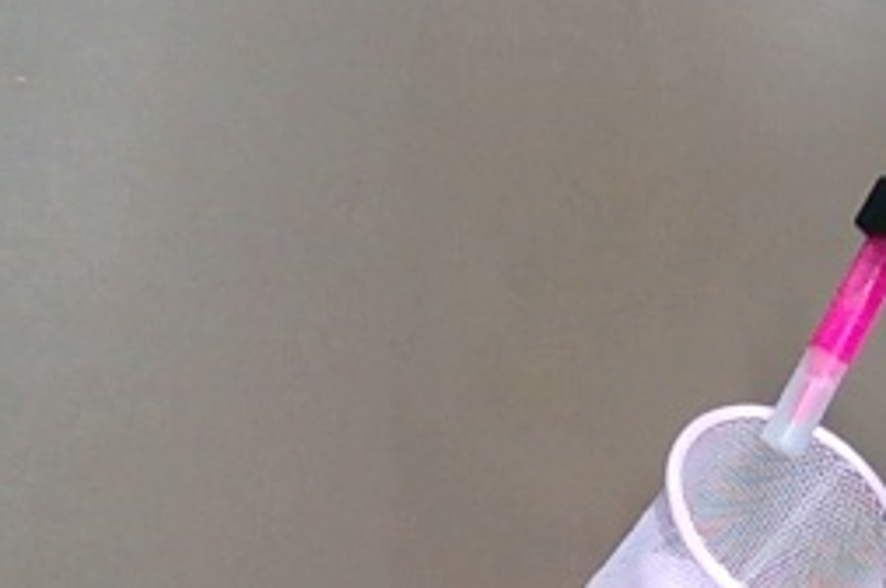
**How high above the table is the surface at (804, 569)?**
56 mm

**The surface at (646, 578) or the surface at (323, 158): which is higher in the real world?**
the surface at (646, 578)

